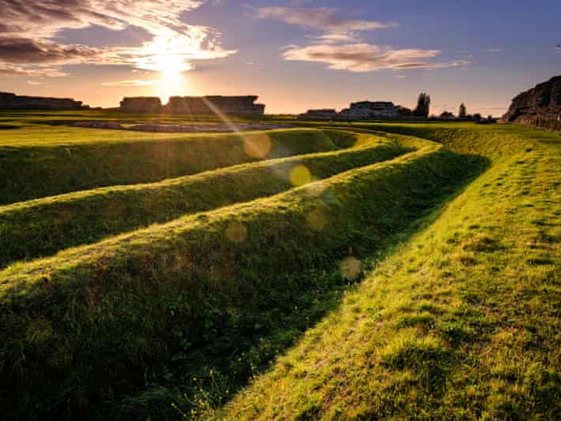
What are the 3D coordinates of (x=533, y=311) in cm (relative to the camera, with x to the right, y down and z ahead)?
(642, 255, 767)

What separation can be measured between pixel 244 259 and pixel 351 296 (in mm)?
4676

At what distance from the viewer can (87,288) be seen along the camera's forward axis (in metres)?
9.68

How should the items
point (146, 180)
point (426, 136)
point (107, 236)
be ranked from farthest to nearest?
point (426, 136) → point (146, 180) → point (107, 236)

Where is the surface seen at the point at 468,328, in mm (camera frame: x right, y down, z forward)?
(4560, 2853, 7362)

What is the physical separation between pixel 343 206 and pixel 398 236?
13.0 ft

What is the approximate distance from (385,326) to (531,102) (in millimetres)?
95096

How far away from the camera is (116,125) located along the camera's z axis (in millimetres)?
58742

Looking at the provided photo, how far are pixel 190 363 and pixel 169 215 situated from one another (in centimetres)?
1155

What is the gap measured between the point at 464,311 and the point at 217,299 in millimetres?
7795

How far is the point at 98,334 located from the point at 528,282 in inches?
490

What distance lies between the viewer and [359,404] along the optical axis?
5.98 metres

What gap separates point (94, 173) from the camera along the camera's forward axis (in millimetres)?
26759

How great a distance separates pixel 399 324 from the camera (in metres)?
8.02

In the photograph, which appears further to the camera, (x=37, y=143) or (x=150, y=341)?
(x=37, y=143)

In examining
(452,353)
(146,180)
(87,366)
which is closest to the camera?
(452,353)

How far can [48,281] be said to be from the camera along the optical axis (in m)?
9.54

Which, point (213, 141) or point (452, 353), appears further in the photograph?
point (213, 141)

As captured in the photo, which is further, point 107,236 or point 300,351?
point 107,236

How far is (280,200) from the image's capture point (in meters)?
18.5

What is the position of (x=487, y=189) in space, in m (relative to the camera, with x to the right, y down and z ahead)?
(15.13, -1.53, 22.17)

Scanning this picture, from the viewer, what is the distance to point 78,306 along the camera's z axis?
30.1ft

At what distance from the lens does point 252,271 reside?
505 inches
